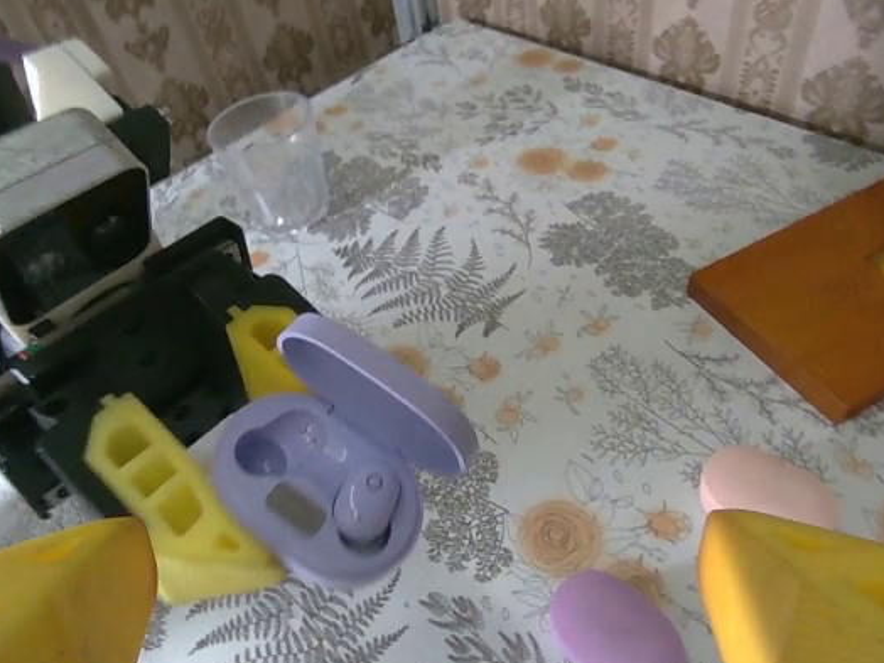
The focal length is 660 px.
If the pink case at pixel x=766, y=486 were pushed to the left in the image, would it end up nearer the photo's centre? Yes.
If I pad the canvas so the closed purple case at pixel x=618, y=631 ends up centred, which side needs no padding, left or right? Left.
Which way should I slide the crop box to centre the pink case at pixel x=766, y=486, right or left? Right.
